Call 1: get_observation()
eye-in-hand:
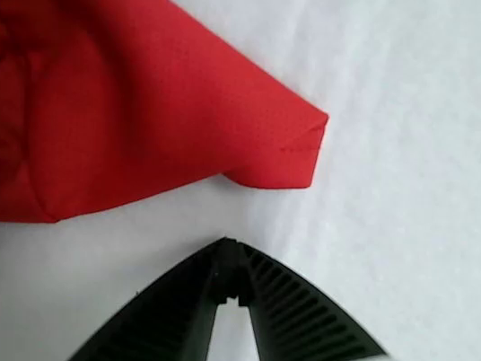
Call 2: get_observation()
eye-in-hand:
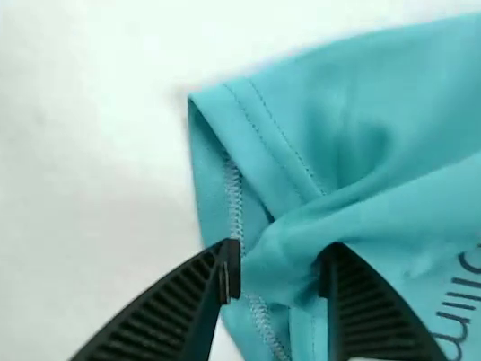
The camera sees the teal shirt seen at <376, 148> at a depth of 0.13 m.
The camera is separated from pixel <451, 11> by 0.13 m.
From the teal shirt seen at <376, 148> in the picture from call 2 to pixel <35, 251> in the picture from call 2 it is 0.14 m.
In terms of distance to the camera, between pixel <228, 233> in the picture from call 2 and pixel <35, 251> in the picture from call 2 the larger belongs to pixel <35, 251> in the picture from call 2.
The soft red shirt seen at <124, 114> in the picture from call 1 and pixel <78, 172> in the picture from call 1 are 0.02 m apart.
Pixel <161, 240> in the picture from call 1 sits 0.13 m from the camera.
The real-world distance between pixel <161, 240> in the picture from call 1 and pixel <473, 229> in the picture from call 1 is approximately 0.10 m.
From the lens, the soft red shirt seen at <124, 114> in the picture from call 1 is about 0.12 m away.
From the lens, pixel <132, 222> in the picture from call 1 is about 0.14 m away.
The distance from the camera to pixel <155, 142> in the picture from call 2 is 0.16 m.
